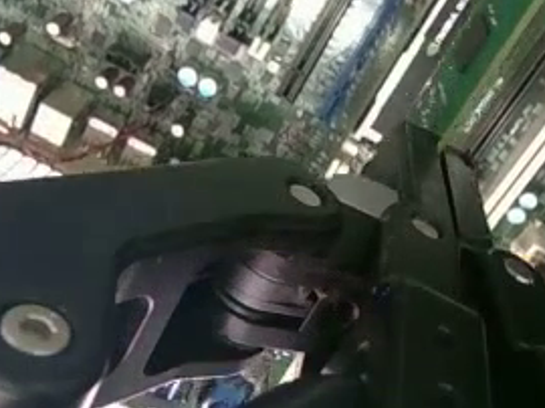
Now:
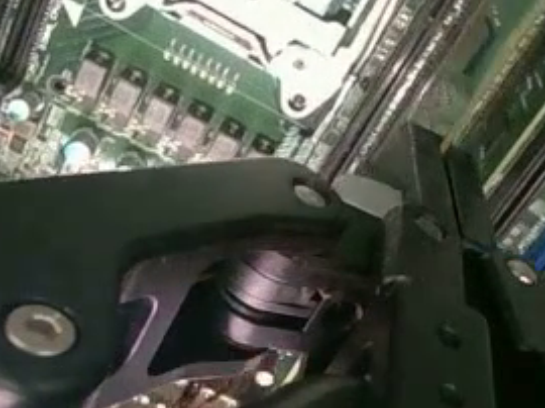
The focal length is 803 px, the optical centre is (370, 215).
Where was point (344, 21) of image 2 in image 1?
out of view
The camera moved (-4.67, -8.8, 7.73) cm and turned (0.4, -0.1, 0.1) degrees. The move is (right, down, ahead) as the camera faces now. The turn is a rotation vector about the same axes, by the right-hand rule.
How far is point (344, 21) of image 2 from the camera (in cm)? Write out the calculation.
Match in image 1: out of view, so can't triangulate
Depth ≈ 21.2 cm
